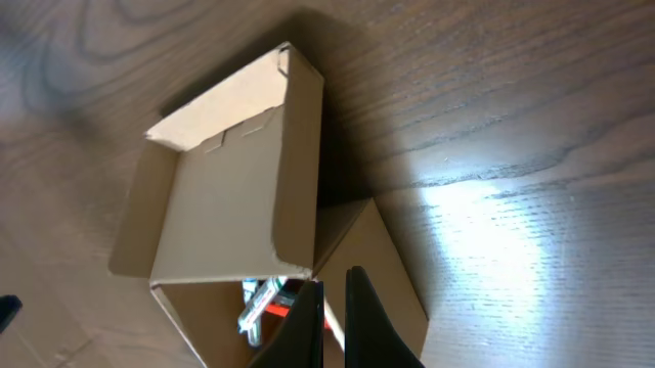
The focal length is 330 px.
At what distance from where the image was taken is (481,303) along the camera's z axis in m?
0.26

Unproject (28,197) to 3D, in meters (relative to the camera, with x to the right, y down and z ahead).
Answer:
(-0.575, 0.030, 0.638)

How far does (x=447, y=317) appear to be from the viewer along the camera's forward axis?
283mm

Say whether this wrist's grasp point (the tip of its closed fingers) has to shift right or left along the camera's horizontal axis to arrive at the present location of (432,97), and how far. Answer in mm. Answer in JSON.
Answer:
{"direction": "right", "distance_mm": 68}

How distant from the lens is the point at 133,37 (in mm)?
307

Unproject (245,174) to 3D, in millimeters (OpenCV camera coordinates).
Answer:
(-61, -6, 256)

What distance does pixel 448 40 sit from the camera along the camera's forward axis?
7.48 inches

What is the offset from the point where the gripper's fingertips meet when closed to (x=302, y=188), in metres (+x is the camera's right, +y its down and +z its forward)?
(-0.013, -0.031, 0.099)

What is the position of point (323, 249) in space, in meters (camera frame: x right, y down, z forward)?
(0.000, 0.042, 0.207)

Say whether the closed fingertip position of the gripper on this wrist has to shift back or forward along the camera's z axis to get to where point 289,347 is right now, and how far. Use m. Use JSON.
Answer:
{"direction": "back", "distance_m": 0.038}

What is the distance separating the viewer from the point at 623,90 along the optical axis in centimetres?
16.4

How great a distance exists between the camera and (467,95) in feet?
0.65

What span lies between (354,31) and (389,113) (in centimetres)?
5.8

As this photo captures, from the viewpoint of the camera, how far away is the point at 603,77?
166mm

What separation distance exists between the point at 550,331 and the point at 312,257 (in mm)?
194

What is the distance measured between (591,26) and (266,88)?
0.19m

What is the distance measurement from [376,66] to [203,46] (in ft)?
0.49

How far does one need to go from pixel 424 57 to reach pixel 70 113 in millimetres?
448

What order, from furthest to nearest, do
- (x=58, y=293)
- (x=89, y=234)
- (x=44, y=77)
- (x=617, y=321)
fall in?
1. (x=58, y=293)
2. (x=89, y=234)
3. (x=44, y=77)
4. (x=617, y=321)

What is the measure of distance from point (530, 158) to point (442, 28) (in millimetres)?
93

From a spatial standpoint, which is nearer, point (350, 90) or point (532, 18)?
point (532, 18)

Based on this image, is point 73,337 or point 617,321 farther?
point 73,337

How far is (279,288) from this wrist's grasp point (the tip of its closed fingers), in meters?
0.21

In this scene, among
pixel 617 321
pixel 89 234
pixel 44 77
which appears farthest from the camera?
pixel 89 234

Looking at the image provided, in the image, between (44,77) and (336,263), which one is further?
(44,77)

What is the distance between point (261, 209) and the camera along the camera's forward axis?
9.02 inches

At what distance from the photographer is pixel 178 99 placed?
31.7 centimetres
